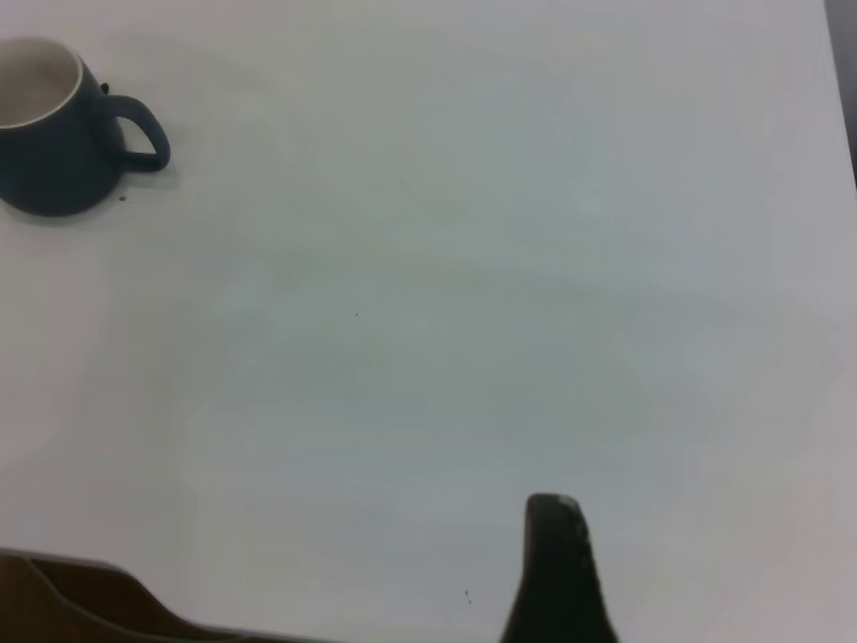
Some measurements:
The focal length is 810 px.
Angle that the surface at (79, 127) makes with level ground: 90 degrees
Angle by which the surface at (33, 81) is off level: 69 degrees
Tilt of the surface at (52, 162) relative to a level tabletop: 87 degrees
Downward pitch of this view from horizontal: 60 degrees
